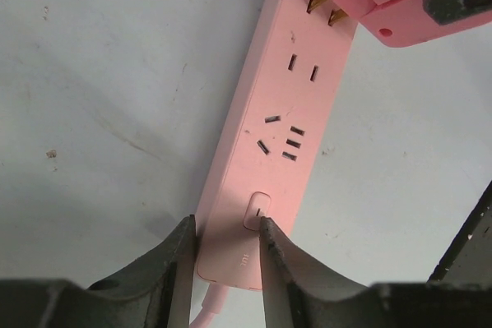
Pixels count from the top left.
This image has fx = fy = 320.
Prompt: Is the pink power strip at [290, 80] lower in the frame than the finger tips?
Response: No.

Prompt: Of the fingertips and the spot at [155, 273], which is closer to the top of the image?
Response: The fingertips.

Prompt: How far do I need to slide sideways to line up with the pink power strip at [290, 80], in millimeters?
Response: 29 millimetres to the right.

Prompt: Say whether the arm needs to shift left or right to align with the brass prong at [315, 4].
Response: Right.

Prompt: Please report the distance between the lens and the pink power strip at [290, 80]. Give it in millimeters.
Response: 150 millimetres.

